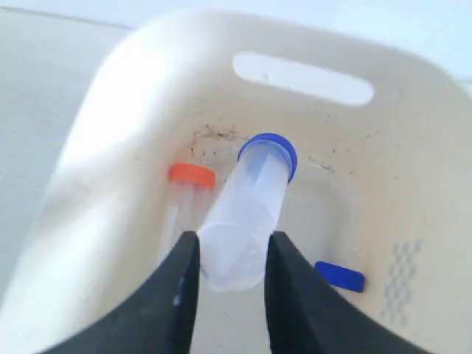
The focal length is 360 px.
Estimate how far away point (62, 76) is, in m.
0.33
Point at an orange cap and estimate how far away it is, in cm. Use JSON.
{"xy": [197, 175], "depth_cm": 27.0}
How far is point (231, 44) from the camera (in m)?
0.17
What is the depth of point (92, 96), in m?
0.16
